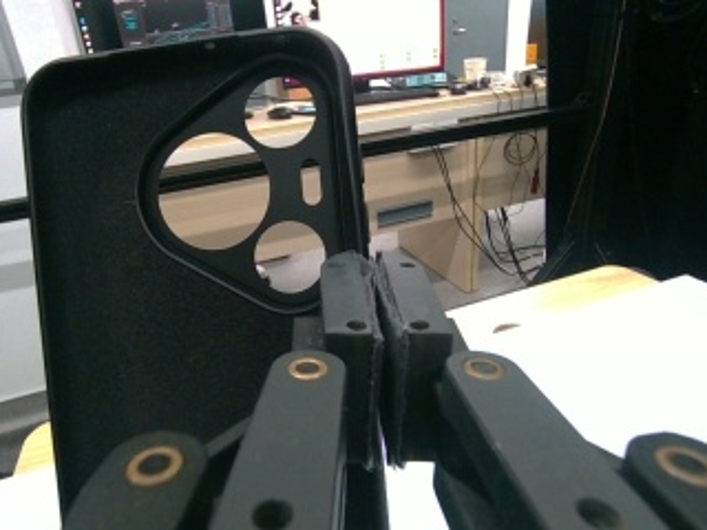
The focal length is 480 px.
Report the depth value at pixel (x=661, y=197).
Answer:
roughly 5.0 ft
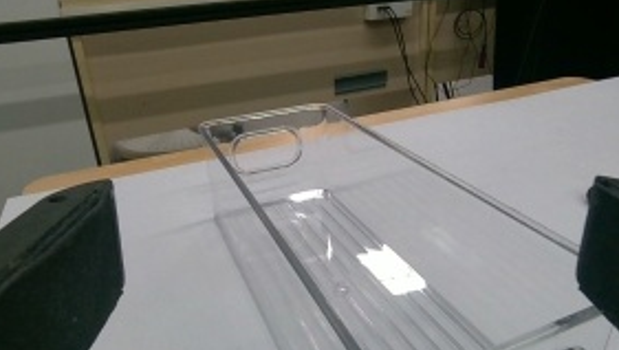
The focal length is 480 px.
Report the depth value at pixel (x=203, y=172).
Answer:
roughly 1.5 ft
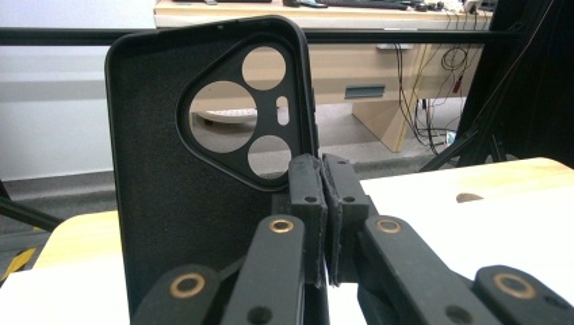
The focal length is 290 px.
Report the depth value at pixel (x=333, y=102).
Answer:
roughly 4.9 ft
